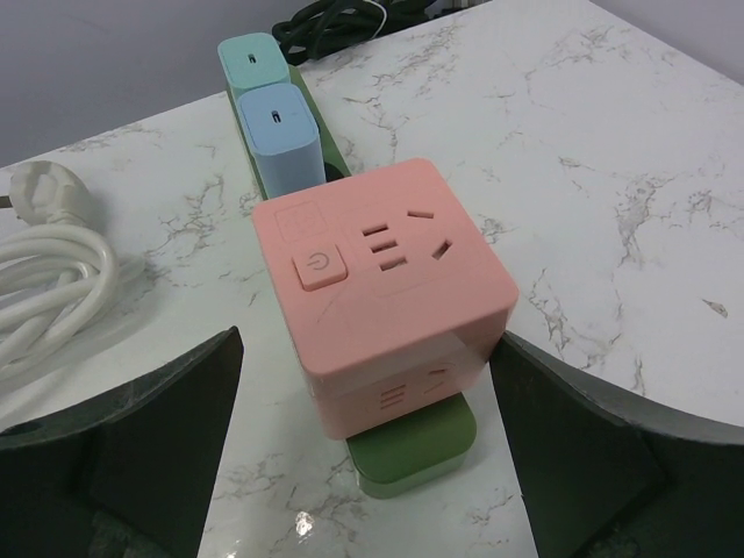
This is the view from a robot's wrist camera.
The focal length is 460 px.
If the arm picks up objects in order from the right of the image to the left, which does it grab first, the socket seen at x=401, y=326 or the light blue plug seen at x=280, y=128?
the socket
To slide the socket toward the light blue plug, which way do I push it, right or left, from the camera's view?
left
If y counts upward from the bottom of the image, does max(y of the socket, y of the light blue plug) equal the y of the socket?
no
If fog creeps into the image from the top edge, which of the socket or the light blue plug is swallowed first?
the light blue plug
Advising a photographer using on-camera flash on two matching objects: which risks being overexposed, the socket or the light blue plug?
the socket
